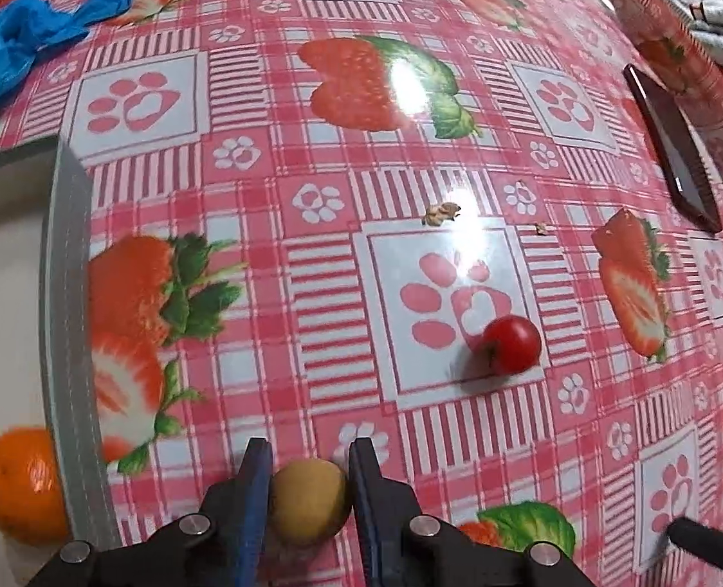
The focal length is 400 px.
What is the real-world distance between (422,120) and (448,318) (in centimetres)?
10.0

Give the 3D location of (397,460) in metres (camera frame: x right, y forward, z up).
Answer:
(0.014, 0.132, -0.059)

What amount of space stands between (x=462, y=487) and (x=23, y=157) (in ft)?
0.695

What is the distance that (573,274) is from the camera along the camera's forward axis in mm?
176

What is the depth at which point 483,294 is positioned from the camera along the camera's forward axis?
16.0 cm

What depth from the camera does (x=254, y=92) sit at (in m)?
0.169

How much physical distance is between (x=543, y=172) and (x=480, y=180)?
45 millimetres

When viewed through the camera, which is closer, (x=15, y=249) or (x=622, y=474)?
(x=15, y=249)

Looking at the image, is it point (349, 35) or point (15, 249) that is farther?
point (349, 35)

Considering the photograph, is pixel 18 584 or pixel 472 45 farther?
pixel 472 45

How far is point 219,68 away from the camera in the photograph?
17.1 centimetres

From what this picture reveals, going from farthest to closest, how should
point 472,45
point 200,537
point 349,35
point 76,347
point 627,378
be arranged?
point 472,45, point 349,35, point 627,378, point 76,347, point 200,537

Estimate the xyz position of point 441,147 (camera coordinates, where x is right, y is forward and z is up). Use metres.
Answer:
(0.039, 0.180, 0.070)

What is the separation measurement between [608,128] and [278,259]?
0.251 metres

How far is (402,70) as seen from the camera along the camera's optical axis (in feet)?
0.636

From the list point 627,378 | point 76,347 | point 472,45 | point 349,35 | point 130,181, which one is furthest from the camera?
point 472,45

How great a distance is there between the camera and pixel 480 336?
0.154 meters

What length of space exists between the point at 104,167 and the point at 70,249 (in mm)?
53

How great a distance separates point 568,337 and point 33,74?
0.328m

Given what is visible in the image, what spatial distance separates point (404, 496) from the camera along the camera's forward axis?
8.7 cm

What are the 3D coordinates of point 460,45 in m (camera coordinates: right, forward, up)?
(0.068, 0.216, 0.161)

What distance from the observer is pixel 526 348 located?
0.448 ft

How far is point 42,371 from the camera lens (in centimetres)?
10.9
